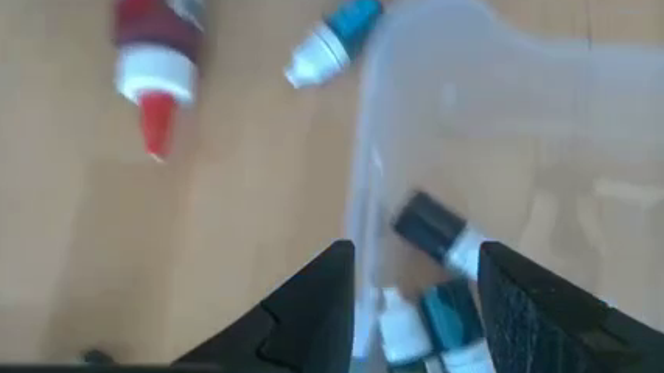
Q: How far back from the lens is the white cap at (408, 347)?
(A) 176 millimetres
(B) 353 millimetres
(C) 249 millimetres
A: (A) 176 millimetres
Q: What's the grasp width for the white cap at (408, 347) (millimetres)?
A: 15 millimetres
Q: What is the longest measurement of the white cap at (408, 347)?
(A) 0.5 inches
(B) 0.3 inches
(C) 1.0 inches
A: (C) 1.0 inches
